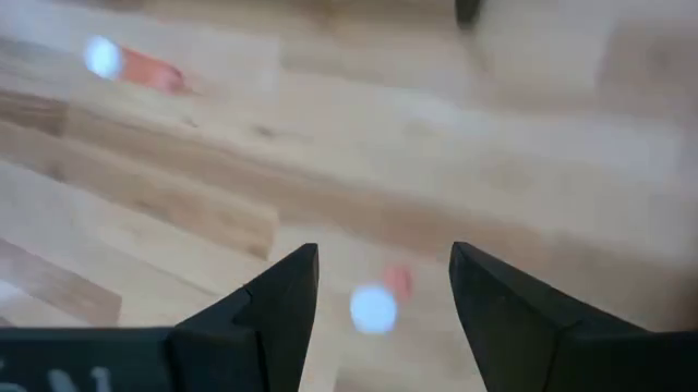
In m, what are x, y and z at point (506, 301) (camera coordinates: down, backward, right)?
(0.022, -0.075, 0.033)

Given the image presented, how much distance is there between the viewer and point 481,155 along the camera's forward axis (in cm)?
24.2

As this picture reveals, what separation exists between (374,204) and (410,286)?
0.067m

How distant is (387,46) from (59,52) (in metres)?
0.402

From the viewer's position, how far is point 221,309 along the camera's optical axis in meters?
0.064

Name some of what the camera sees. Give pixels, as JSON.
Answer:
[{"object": "pink bottle", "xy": [377, 303]}]

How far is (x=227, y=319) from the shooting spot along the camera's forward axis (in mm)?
60

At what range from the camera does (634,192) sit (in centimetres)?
21.0

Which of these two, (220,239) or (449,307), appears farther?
(220,239)

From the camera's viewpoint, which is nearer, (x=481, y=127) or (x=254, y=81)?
(x=481, y=127)

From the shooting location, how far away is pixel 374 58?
270 mm

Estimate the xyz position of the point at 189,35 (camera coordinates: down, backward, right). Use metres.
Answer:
(-0.158, -0.338, -0.159)

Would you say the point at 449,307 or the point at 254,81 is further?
the point at 254,81

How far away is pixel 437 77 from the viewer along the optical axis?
25.3 centimetres

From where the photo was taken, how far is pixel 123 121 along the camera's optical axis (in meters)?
0.369

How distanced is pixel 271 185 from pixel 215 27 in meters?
0.162

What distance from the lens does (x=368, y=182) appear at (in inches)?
10.69

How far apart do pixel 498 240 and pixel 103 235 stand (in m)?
0.397
